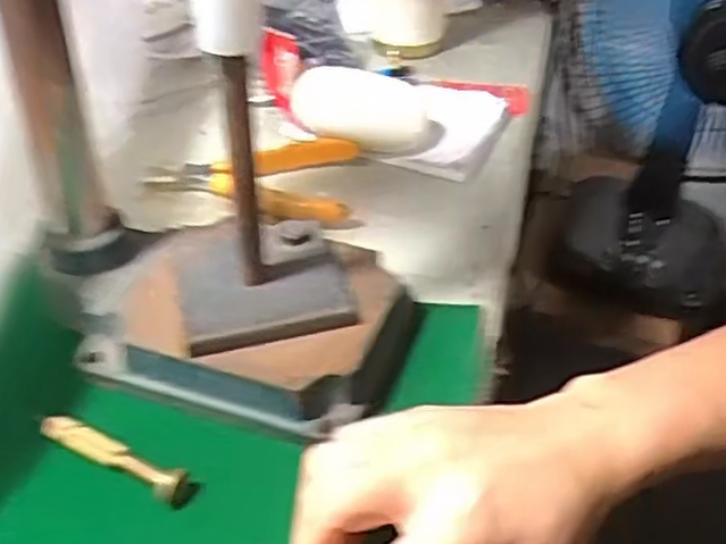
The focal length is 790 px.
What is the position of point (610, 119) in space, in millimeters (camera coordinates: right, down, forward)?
(294, -180, 907)

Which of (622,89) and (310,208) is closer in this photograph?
(310,208)

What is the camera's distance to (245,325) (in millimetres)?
376

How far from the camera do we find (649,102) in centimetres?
88.2

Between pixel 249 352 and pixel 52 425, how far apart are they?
0.093 m

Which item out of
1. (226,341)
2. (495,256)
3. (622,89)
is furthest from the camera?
(622,89)

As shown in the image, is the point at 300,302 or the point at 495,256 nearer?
the point at 300,302

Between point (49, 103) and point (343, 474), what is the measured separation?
0.215 meters

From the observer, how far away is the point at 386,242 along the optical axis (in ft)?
1.635

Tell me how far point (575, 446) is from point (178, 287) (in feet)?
0.663

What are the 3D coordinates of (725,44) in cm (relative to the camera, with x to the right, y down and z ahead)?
(34.1, -21.3, 70.7)

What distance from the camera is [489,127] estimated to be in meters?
0.585

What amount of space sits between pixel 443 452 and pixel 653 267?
0.695 meters

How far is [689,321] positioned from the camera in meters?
0.923

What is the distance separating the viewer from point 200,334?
0.372 m

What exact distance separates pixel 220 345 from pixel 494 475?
143 mm

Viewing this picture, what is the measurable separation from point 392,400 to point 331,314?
0.182 ft

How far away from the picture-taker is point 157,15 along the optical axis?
2.130ft

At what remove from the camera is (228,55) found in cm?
31.0

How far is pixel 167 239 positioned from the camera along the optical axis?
44.5 cm

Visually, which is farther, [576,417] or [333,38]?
[333,38]

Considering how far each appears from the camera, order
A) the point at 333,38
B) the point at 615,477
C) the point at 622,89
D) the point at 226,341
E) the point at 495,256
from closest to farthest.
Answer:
the point at 615,477 < the point at 226,341 < the point at 495,256 < the point at 333,38 < the point at 622,89

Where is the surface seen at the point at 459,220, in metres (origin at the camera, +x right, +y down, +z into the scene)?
(0.063, -0.034, 0.512)
